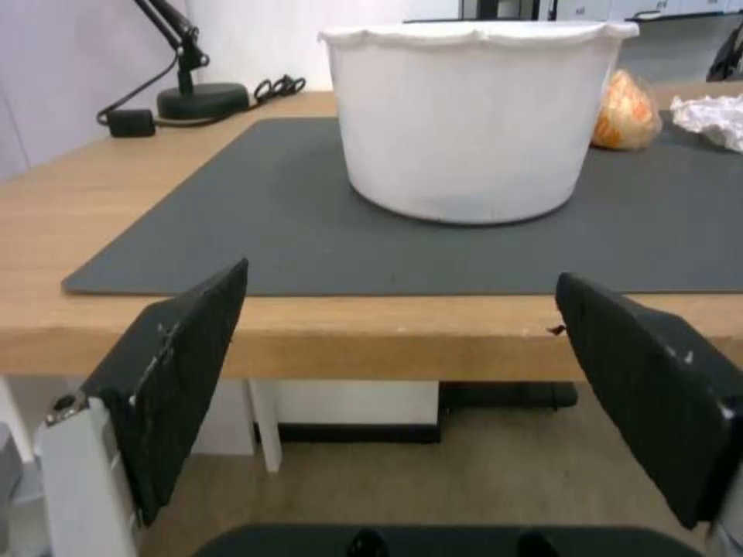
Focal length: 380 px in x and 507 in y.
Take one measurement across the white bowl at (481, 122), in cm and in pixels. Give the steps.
Real size ~ 17.3 cm
Edge pixels: (339, 126), (595, 120)
Apparent size = sqrt((595 - 339)**2 + (126 - 120)**2) = 256 px
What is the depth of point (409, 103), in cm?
22.1
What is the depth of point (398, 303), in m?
0.20
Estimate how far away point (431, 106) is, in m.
0.21
